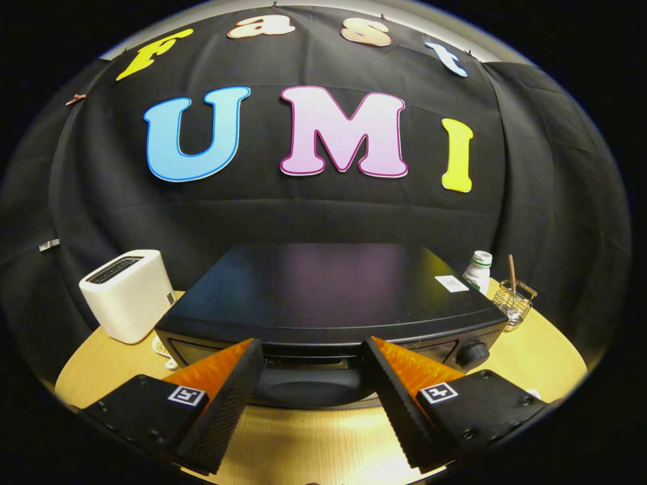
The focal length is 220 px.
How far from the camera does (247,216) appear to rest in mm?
550

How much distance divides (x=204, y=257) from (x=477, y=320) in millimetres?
625

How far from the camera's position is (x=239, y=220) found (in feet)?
1.80

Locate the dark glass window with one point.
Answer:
[310, 391]

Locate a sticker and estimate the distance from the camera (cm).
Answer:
(451, 283), 21.7 cm

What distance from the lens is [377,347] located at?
0.12 m

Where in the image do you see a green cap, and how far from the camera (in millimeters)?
(482, 263), 317 millimeters

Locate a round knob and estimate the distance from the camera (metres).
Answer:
(471,353), 0.150 metres

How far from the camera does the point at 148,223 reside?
0.49 m

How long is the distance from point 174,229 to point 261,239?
0.843 ft

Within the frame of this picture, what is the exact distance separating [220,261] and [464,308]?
0.29 meters

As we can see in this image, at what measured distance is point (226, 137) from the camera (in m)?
0.48

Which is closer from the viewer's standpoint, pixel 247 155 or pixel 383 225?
pixel 247 155

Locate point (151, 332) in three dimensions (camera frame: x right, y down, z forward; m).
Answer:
(-0.363, 0.215, 0.323)

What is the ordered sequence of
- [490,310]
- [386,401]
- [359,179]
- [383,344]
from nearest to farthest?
[386,401] → [383,344] → [490,310] → [359,179]

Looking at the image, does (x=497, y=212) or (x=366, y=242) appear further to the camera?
(x=497, y=212)

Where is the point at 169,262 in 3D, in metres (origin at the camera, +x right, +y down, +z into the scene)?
(-0.452, 0.062, 0.534)

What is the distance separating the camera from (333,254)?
294 mm

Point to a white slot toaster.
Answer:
[128, 293]

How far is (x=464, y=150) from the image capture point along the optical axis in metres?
0.62

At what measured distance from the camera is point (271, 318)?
0.16m

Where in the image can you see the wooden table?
(310, 444)

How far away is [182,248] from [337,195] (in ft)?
1.53
